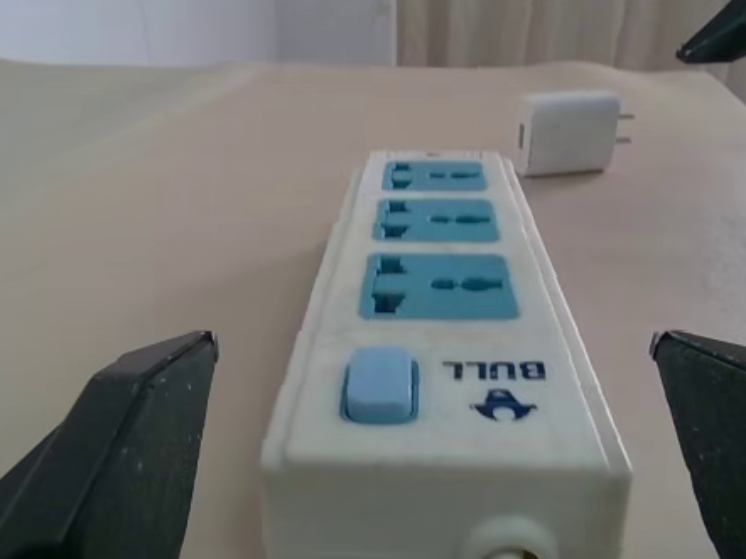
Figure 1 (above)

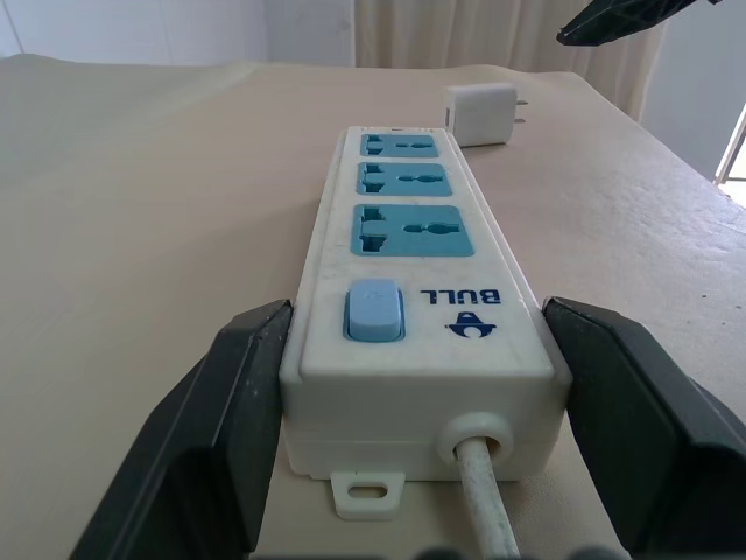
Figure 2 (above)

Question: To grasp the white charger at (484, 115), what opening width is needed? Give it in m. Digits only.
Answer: 0.047

